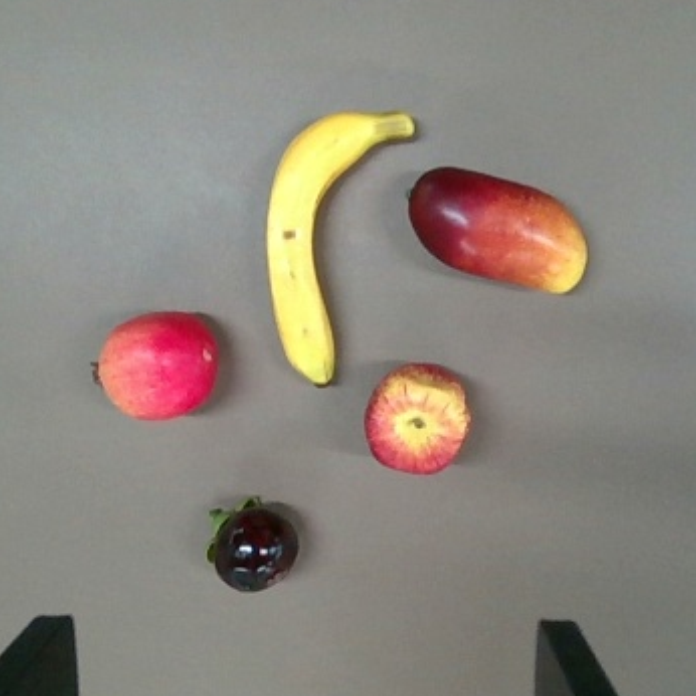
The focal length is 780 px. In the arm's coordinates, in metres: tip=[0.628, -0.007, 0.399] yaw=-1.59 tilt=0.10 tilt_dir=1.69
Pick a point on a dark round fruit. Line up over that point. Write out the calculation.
Dark round fruit: at (256, 546)
Going straight down, the gripper lands at: (393, 406)
Error right in the image ≈ -0.098 m
Error up in the image ≈ -0.101 m
Image right, in the arm's axes = (cos(yaw), sin(yaw)) = (cos(-1.59), sin(-1.59)) = (-0.019, -1.000)
Image up, in the arm's axes = (-sin(yaw), cos(yaw)) = (1.000, -0.019)
Move = error right · image right + error up · image up = -0.098 · (-0.019, -1.000) + (-0.101) · (1.000, -0.019) = (-0.099, 0.100) m
Target = tip + move = (0.628, -0.007) + (-0.099, 0.100) = (0.529, 0.093) m
Length of the move = √((-0.099)² + 0.100²) = 0.141 m
Already lined up (within 0.02 m)? 0.141 ≥ 0.02, so no
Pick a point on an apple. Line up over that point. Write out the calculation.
Apple: at (417, 411)
Going straight down, the gripper lands at: (393, 406)
Error right in the image ≈ 0.015 m
Error up in the image ≈ -0.003 m
Image right, in the arm's axes = (cos(yaw), sin(yaw)) = (cos(-1.59), sin(-1.59)) = (-0.019, -1.000)
Image up, in the arm's axes = (-sin(yaw), cos(yaw)) = (1.000, -0.019)
Move = error right · image right + error up · image up = 0.015 · (-0.019, -1.000) + (-0.003) · (1.000, -0.019) = (-0.003, -0.015) m
Target = tip + move = (0.628, -0.007) + (-0.003, -0.015) = (0.625, -0.022) m
Length of the move = √((-0.003)² + (-0.015)²) = 0.015 m
Already lined up (within 0.02 m)? 0.015 < 0.02, so yes
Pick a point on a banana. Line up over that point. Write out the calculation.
Banana: at (332, 143)
Going straight down, the gripper lands at: (393, 406)
Error right in the image ≈ -0.038 m
Error up in the image ≈ 0.170 m
Image right, in the arm's axes = (cos(yaw), sin(yaw)) = (cos(-1.59), sin(-1.59)) = (-0.019, -1.000)
Image up, in the arm's axes = (-sin(yaw), cos(yaw)) = (1.000, -0.019)
Move = error right · image right + error up · image up = -0.038 · (-0.019, -1.000) + 0.170 · (1.000, -0.019) = (0.171, 0.035) m
Target = tip + move = (0.628, -0.007) + (0.171, 0.035) = (0.799, 0.028) m
Length of the move = √(0.171² + 0.035²) = 0.175 m
Already lined up (within 0.02 m)? 0.175 ≥ 0.02, so no
